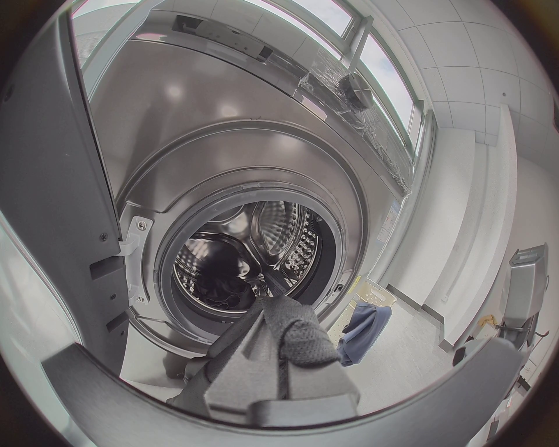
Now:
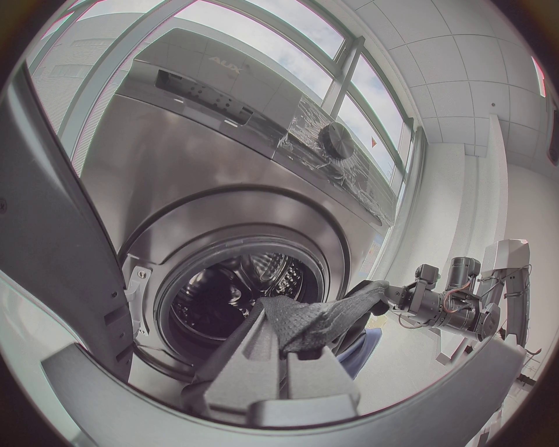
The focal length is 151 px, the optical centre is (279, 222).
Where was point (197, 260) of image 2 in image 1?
[206, 206]
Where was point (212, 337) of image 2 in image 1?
[220, 310]
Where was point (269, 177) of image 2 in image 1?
[289, 115]
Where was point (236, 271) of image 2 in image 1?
[244, 243]
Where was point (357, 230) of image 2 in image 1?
[377, 190]
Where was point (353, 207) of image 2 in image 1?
[372, 163]
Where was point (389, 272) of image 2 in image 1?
[395, 255]
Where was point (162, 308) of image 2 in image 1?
[163, 267]
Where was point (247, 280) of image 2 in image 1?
[256, 254]
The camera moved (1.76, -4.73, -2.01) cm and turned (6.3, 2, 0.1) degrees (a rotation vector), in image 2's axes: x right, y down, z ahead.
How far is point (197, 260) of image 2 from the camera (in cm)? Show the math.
Match in image 1: (206, 206)
Lens distortion: too large to triangulate
Depth by eye: about 17.1 cm
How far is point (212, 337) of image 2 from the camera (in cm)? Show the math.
Match in image 1: (220, 310)
Lens distortion: too large to triangulate
Depth by eye: about 29.1 cm
